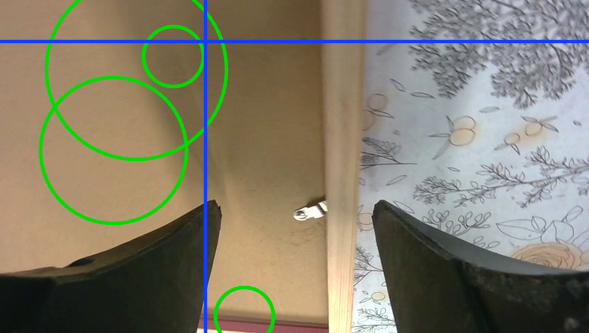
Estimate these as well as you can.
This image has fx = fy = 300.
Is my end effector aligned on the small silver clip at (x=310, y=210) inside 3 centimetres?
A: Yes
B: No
A
